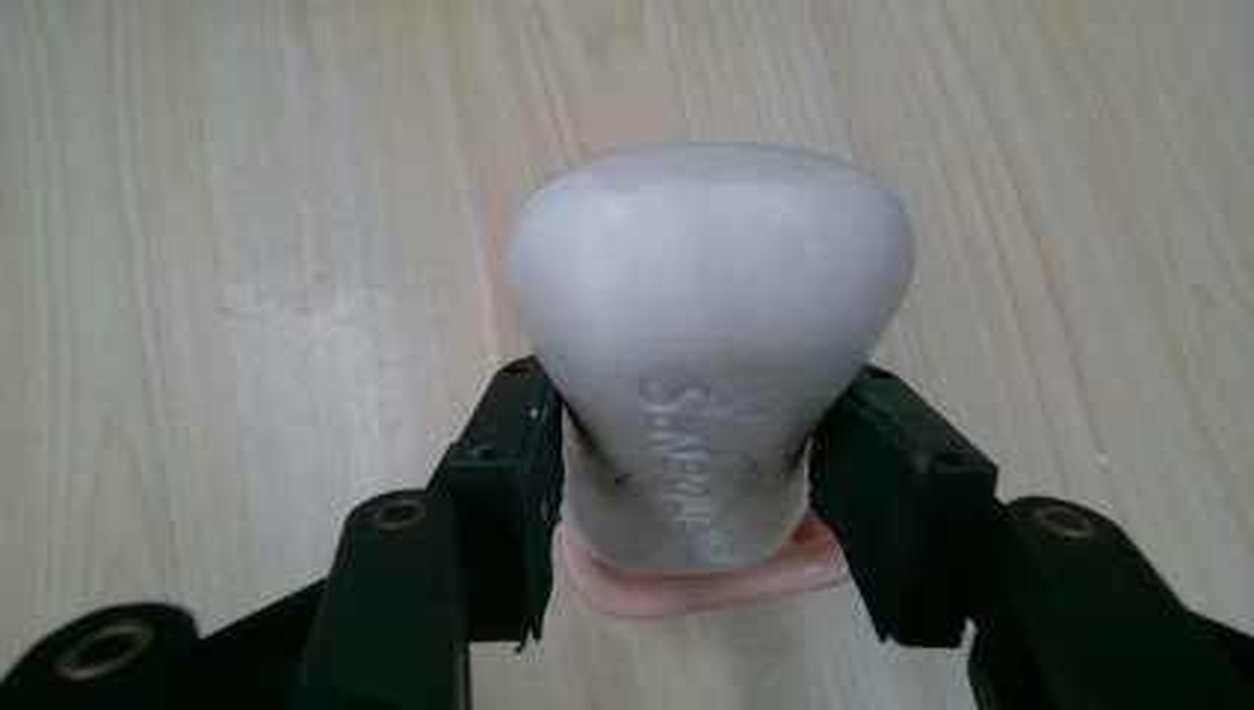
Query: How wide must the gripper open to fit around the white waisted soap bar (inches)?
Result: 1.7 in
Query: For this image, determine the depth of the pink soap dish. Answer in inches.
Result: 6.1 in
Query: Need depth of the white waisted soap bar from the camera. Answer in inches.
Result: 2.8 in
